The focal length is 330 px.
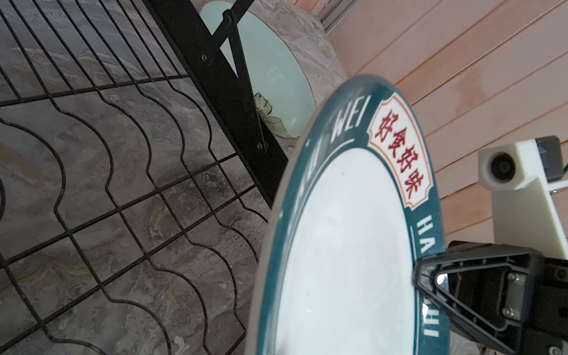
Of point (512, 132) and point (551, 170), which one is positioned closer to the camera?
point (551, 170)

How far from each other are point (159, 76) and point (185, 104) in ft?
0.136

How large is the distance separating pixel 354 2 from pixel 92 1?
567 millimetres

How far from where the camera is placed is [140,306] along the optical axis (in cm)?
21.1

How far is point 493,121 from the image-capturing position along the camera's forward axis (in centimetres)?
60.7

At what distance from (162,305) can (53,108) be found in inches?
6.46

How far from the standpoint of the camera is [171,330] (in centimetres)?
24.0

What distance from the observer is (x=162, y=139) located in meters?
0.311

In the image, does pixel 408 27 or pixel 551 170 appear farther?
pixel 408 27

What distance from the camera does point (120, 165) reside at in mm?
269

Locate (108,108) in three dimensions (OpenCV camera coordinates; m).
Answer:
(-0.153, -0.055, 0.285)

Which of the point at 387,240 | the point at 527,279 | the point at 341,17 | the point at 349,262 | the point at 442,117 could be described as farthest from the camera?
the point at 341,17

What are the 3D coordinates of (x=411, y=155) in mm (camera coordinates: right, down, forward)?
(70, -11, 181)

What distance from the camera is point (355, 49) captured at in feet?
2.469

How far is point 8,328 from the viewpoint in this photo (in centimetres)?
18.0

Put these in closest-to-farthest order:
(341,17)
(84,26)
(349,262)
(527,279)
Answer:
(349,262) → (527,279) → (84,26) → (341,17)

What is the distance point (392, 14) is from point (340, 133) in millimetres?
679

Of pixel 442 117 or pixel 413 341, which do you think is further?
pixel 442 117

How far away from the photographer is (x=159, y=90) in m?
0.334

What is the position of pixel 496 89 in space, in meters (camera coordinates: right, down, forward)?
(0.379, -0.144, 0.600)

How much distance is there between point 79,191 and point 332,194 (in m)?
0.202

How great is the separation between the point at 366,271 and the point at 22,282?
205 mm

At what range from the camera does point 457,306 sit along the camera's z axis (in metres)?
0.208
